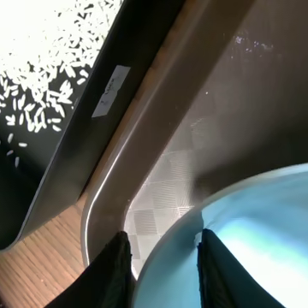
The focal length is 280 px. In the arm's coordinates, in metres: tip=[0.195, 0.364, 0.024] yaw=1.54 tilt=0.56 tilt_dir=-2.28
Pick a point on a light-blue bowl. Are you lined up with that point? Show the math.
Light-blue bowl: at (298, 231)
Where the gripper would land: (158, 254)
Error right in the image: about 0.043 m
Error up in the image: about 0.005 m
Image right, in the arm's axes = (cos(yaw), sin(yaw)) = (cos(1.54), sin(1.54)) = (0.031, 1.000)
Image up, in the arm's axes = (-sin(yaw), cos(yaw)) = (-1.000, 0.031)
Move = error right * image right + error up * image up = 0.043 * (0.031, 1.000) + 0.005 * (-1.000, 0.031) = (-0.004, 0.043) m
Target = tip + move = (0.195, 0.364) + (-0.004, 0.043) = (0.191, 0.407) m
Distance to move = sqrt((-0.004)^2 + 0.043^2) = 0.043 m
Lined up (within 0.02 m)? 0.043 >= 0.02, so no
